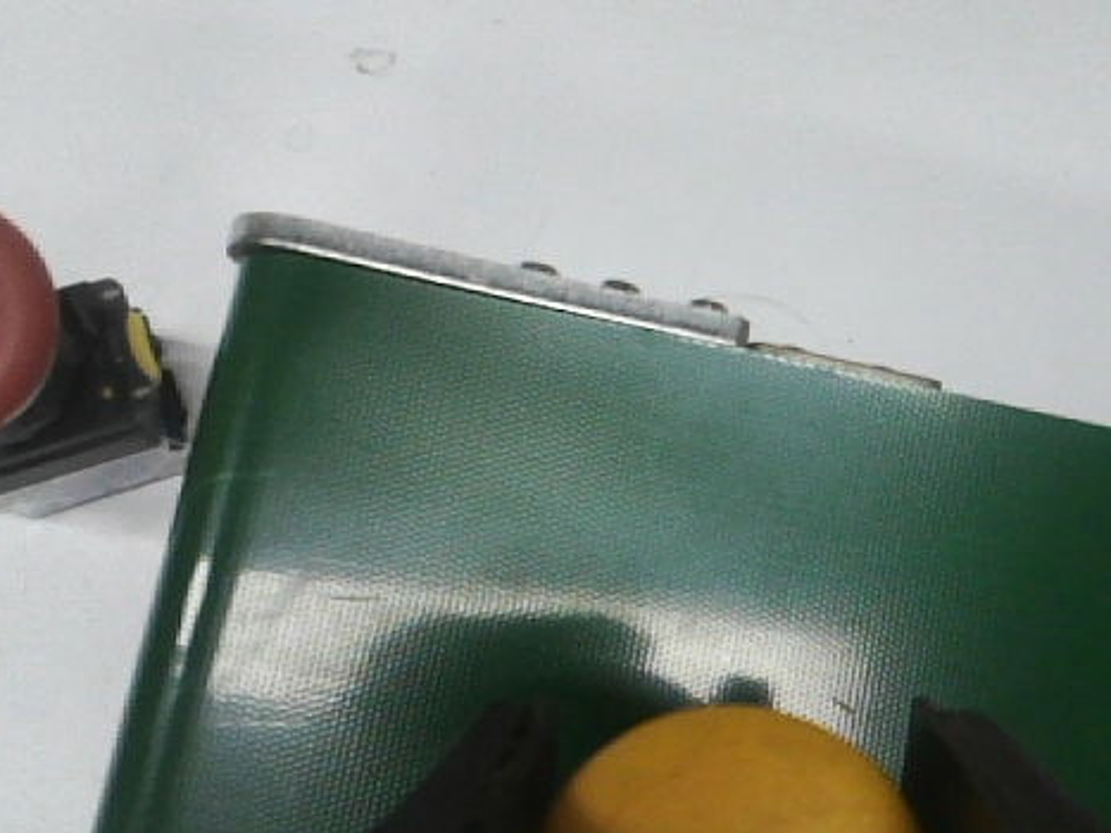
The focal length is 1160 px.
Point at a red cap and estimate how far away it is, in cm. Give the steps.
Location: (13, 303)
Opposite edges: (14, 227), (14, 417)
Size in pixels = 417 - 227 = 190 px
Physical size ≈ 2.8 cm
Depth = focal length × physical size / size in pixels = 1160 × 2.8 / 190 = 17.1 cm
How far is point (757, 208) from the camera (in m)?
0.26
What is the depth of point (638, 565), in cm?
18.1
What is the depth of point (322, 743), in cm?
17.0
